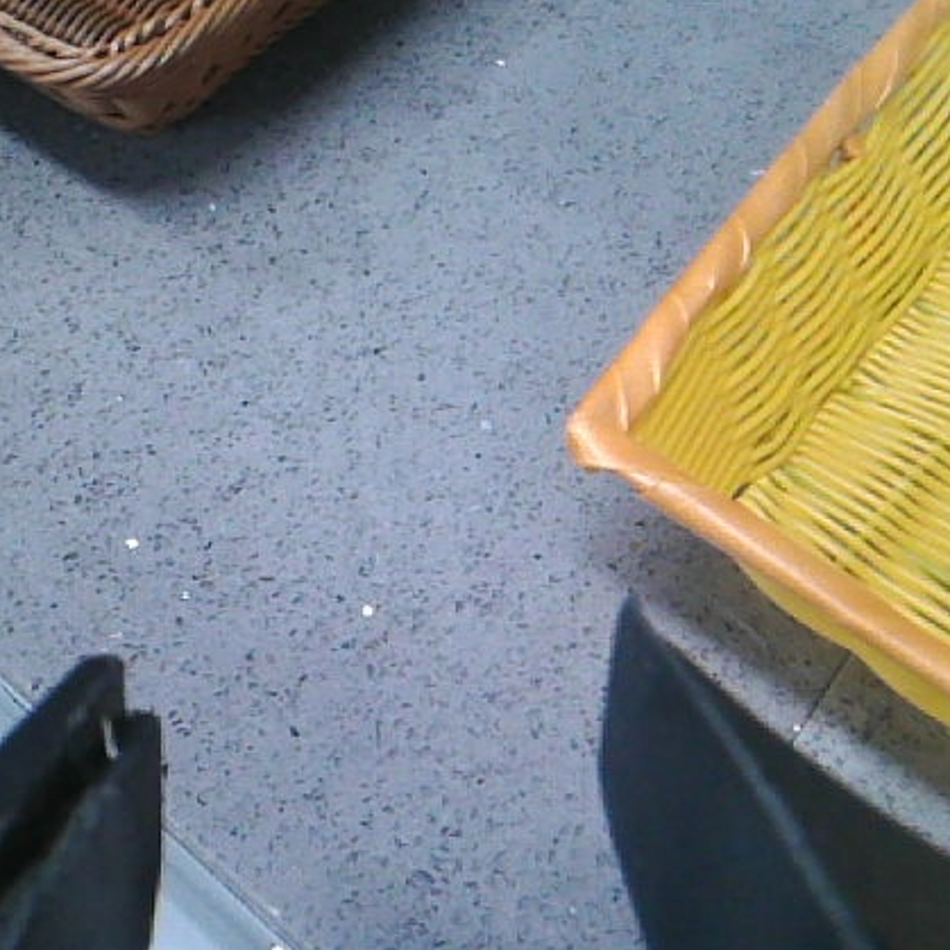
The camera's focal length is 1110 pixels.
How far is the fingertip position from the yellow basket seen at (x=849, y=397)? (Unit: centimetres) 26.2 centimetres.
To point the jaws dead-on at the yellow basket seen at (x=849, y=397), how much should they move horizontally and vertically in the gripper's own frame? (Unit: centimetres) Right 14.2 centimetres, then down 3.8 centimetres.
